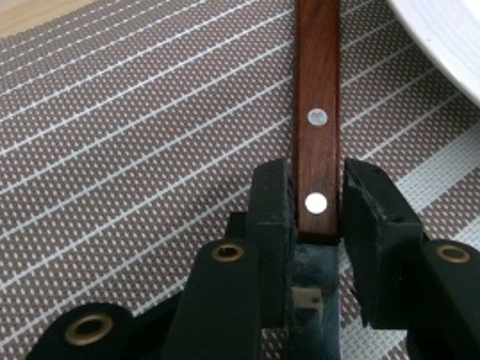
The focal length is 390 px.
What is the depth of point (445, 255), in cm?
6.8
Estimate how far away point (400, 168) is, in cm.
12.1
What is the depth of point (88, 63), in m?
0.135
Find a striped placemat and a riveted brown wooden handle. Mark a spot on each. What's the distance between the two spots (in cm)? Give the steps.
Striped placemat: pixel (104, 120), depth: about 12.4 cm
Riveted brown wooden handle: pixel (316, 2), depth: about 12.4 cm
Difference across the image: about 7.8 cm
Depth difference = 12.4 - 12.4 = 0.0 cm
Straight-line distance = sqrt(difference across the image^2 + depth difference^2) = sqrt(7.8^2 + 0.0^2) = 7.8 cm
